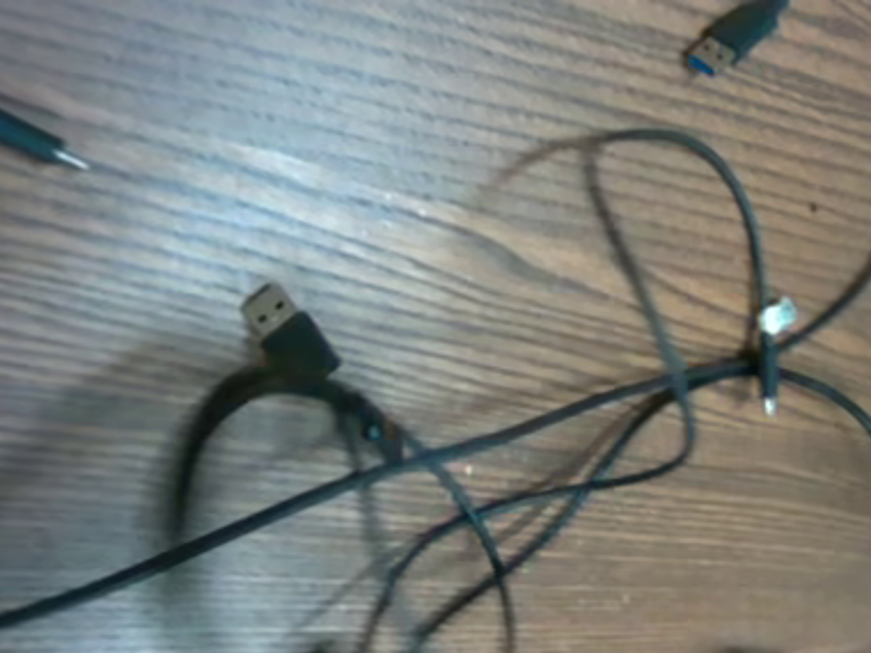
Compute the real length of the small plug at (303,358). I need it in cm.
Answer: 3.0
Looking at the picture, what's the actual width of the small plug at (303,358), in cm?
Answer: 1.6
